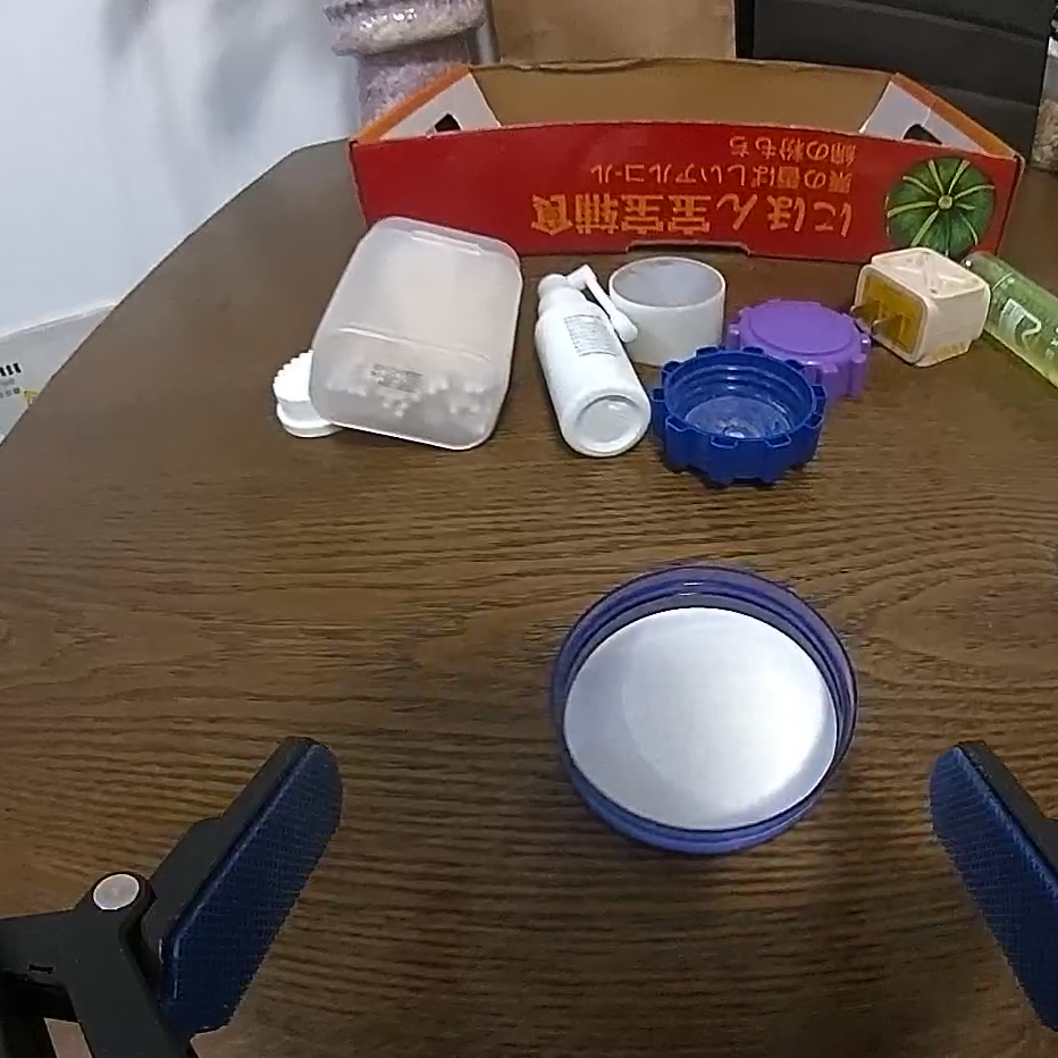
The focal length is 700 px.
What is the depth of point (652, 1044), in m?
0.109
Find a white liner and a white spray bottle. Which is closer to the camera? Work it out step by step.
White liner: at (702, 711), depth: about 15.7 cm
White spray bottle: at (588, 370), depth: about 20.7 cm
Depths: 15.7 < 20.7
Answer: white liner
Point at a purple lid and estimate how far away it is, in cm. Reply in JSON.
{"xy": [804, 342], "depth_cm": 23.4}
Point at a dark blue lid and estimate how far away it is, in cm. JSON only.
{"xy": [736, 416], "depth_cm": 21.4}
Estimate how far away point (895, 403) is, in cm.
24.0
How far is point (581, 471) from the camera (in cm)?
21.7
